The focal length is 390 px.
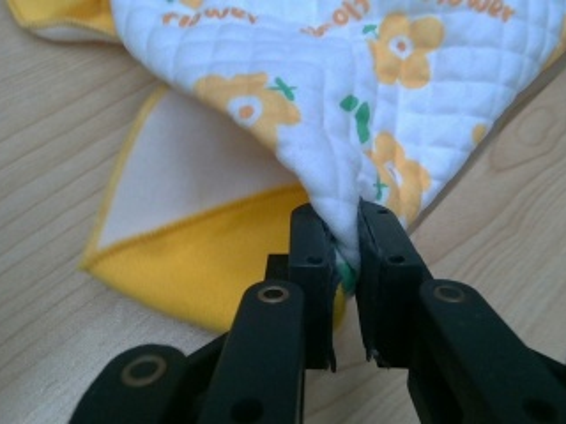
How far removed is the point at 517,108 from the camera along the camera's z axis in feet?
0.515

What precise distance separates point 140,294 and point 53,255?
35 mm

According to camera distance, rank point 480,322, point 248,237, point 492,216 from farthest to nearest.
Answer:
point 492,216 > point 248,237 > point 480,322

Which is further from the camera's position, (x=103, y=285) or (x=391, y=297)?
(x=103, y=285)

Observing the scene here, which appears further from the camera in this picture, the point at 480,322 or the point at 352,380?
the point at 352,380

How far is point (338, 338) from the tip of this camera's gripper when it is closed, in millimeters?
32

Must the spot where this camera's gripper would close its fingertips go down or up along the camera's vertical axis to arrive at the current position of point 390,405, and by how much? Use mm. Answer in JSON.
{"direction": "down", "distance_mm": 49}

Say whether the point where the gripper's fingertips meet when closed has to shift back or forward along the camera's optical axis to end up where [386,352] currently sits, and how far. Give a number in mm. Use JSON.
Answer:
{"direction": "back", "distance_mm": 35}

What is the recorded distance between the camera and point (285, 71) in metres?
0.095

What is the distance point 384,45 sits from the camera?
0.393 ft

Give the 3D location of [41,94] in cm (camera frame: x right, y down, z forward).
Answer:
(-9.1, -4.5, 14.9)

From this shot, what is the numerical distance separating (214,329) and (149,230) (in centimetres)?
3.1

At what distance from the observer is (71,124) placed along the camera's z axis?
144 mm

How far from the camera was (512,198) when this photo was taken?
0.140 meters

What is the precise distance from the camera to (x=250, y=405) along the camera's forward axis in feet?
0.161

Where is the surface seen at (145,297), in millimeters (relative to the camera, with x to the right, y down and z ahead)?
(-39, 24, 111)

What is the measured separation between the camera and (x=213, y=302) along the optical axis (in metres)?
0.099

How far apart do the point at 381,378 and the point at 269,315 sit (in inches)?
2.66

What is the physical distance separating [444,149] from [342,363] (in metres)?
0.071

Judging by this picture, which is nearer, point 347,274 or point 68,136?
point 347,274

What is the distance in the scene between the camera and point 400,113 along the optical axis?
4.46 inches

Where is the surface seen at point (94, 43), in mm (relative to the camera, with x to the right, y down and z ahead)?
(-77, -69, 160)

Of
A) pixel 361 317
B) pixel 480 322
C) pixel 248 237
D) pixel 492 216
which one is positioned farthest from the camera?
pixel 492 216

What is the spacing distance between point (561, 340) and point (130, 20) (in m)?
0.163

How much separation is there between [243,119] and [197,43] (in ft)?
0.094

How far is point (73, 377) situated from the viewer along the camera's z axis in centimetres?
11.0

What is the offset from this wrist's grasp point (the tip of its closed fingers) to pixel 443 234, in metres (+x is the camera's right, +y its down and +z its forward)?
(0.042, 0.000, 0.020)
